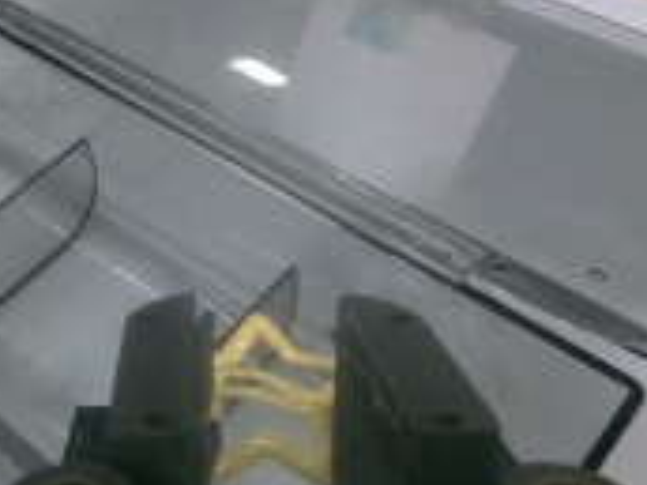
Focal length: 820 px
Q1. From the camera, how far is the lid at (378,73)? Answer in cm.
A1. 23.0 cm.

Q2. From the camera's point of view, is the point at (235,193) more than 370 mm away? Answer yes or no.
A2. No

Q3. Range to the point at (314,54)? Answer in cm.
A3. I'd say 23.5 cm.

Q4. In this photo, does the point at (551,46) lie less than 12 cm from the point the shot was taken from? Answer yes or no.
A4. No

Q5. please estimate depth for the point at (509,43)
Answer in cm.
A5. Roughly 23.8 cm from the viewpoint.

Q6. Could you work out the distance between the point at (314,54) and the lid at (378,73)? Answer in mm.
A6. Estimated: 19 mm.

